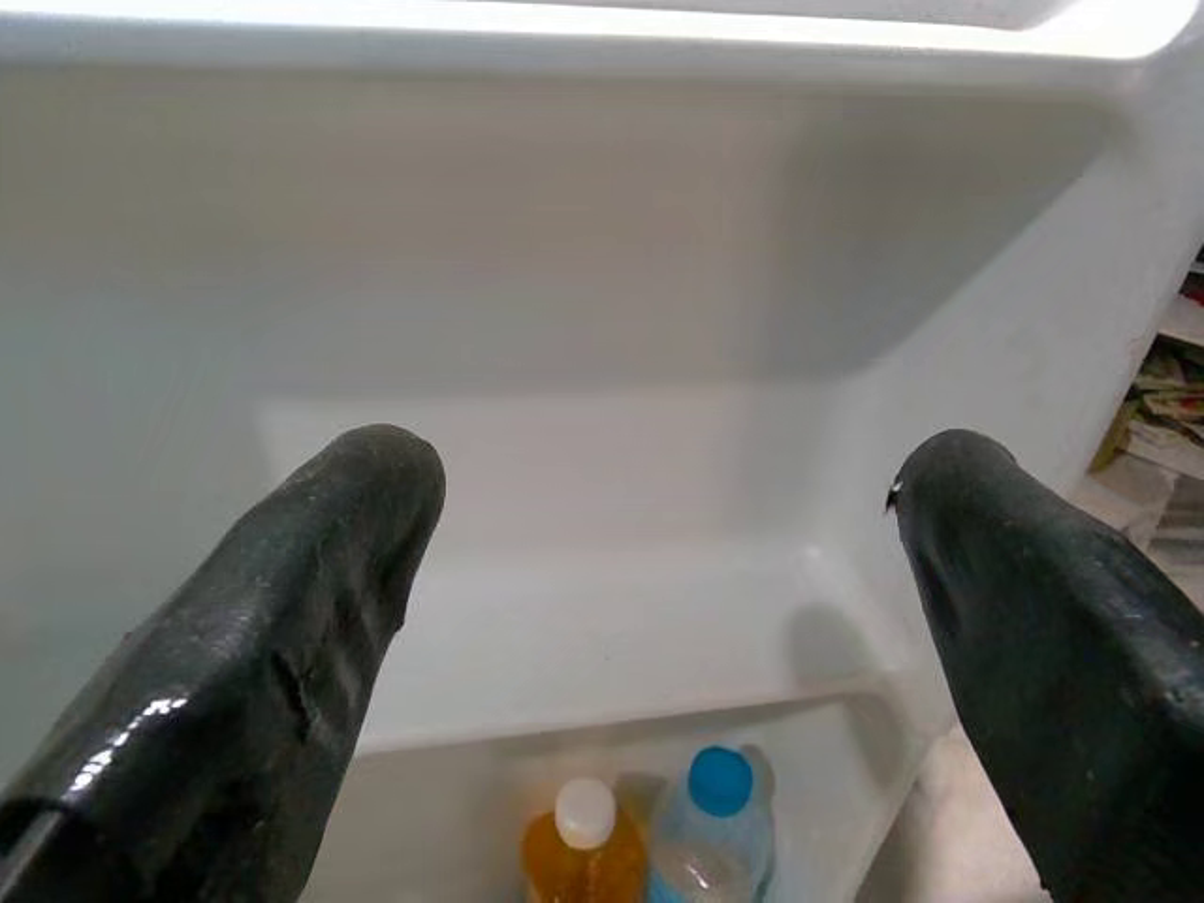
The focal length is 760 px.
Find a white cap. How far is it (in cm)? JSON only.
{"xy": [584, 800], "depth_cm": 36.4}
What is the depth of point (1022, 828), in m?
0.074
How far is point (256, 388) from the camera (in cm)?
22.9
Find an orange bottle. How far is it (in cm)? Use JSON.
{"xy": [584, 851], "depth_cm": 37.1}
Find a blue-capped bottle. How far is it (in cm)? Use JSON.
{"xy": [712, 823], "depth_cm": 36.7}
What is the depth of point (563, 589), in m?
0.285
